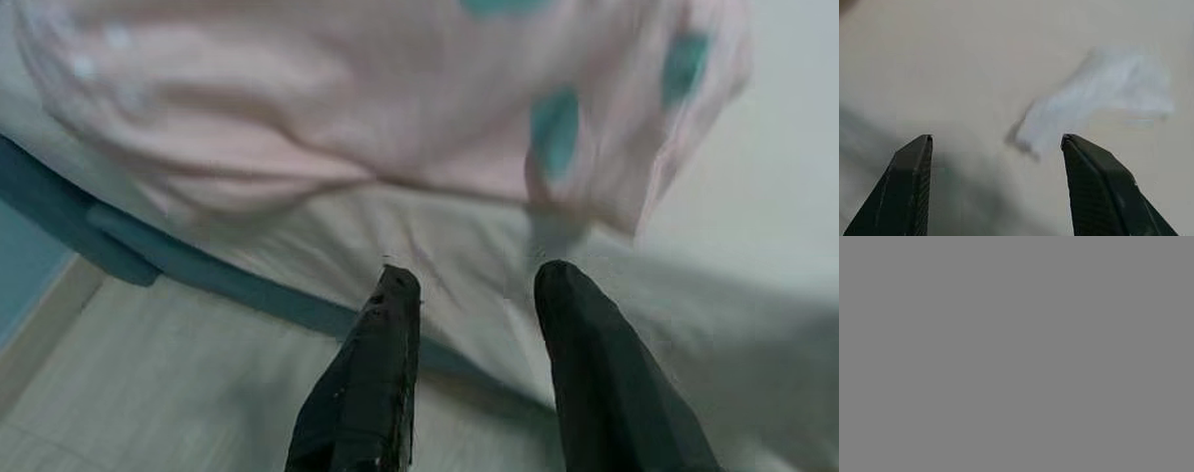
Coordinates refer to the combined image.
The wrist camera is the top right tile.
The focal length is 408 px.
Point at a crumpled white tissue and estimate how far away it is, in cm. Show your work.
Pixel: (1103, 96)
Edge pixels: (1016, 122), (1162, 71)
Span in the image = √((1162 − 1016)² + (122 − 71)²) = 155 px
Real span ≈ 9.6 cm
Depth = focal length × real span / span in the image = 408 × 9.6 / 155 = 25.3 cm
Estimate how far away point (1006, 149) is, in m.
0.240
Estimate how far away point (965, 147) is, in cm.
24.6
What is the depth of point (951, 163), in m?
0.246
